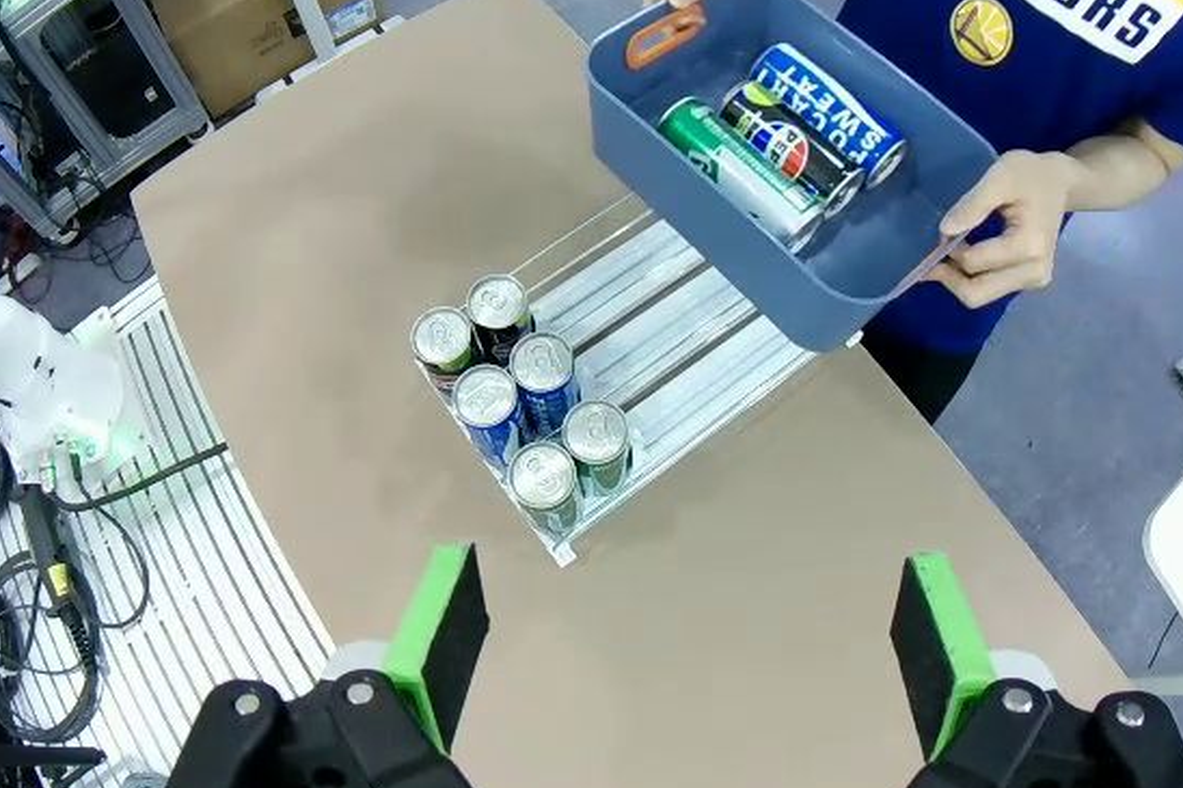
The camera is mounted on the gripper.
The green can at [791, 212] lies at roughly 51.0 centimetres from the camera.
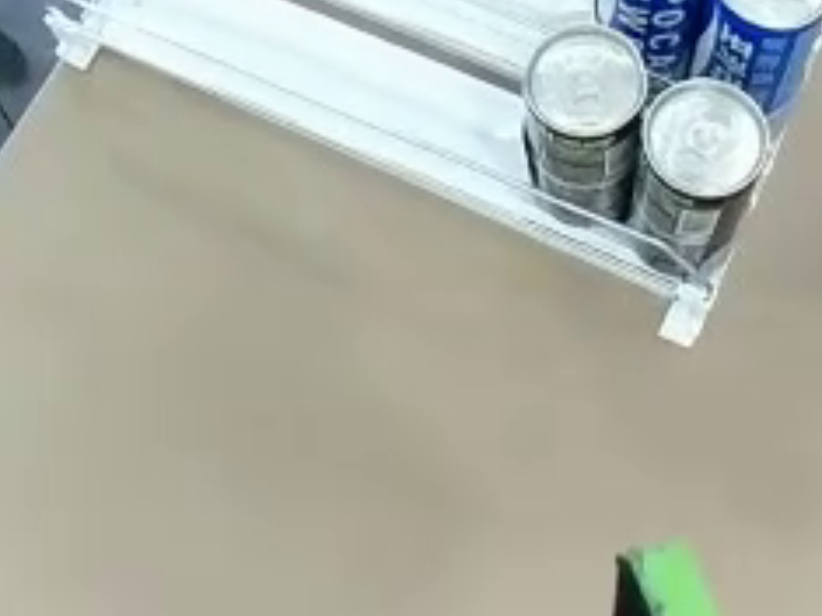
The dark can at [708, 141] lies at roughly 49.0 centimetres from the camera.
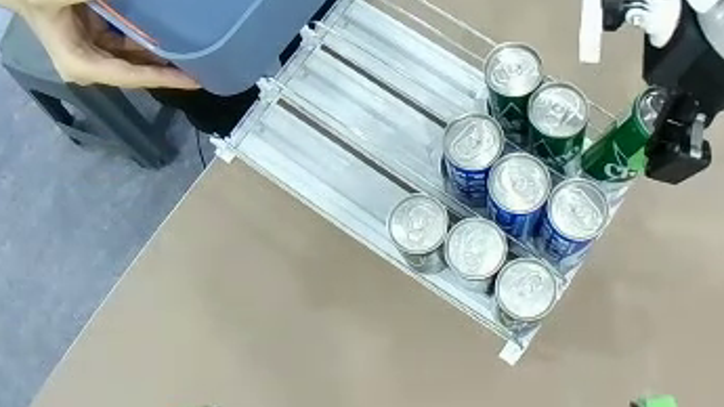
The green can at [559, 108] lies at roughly 62.5 centimetres from the camera.
